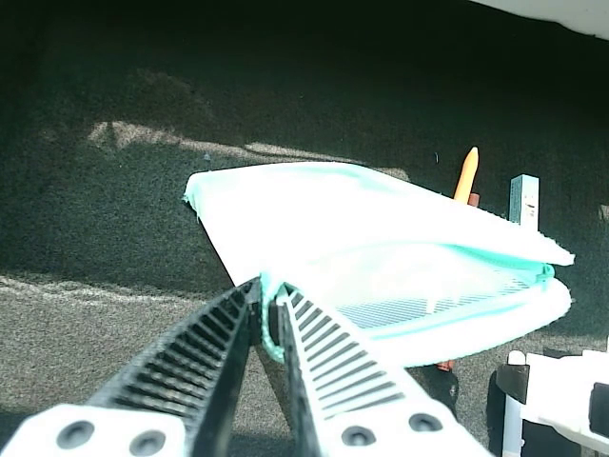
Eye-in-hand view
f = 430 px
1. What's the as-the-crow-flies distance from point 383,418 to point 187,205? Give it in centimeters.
21.7 cm
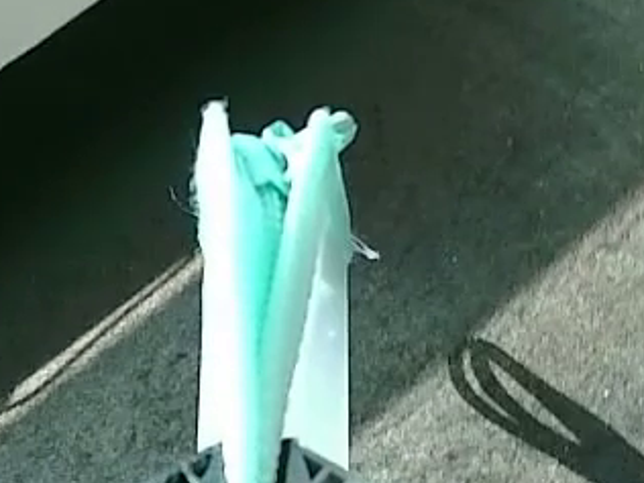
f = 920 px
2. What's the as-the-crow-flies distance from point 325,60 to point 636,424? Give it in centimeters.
24.1 cm
